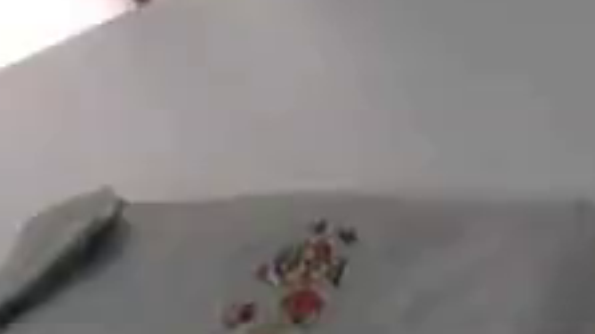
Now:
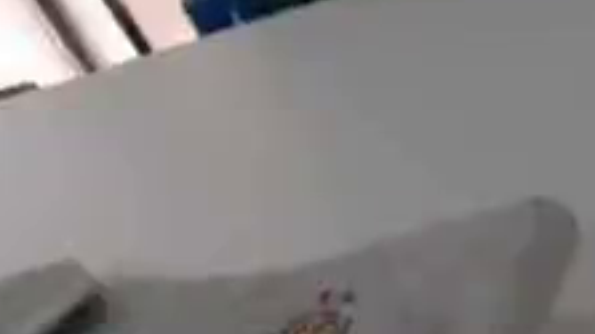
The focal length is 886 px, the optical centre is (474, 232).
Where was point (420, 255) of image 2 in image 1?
out of view
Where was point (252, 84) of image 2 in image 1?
out of view
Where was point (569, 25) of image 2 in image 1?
out of view
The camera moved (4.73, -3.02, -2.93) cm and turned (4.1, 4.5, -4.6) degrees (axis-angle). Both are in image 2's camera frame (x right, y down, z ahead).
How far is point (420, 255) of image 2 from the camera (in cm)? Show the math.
Same point in image 1: out of view, so can't triangulate
Estimated depth ≈ 35.0 cm
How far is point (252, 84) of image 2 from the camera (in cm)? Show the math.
Same point in image 1: out of view, so can't triangulate
Estimated depth ≈ 51.0 cm
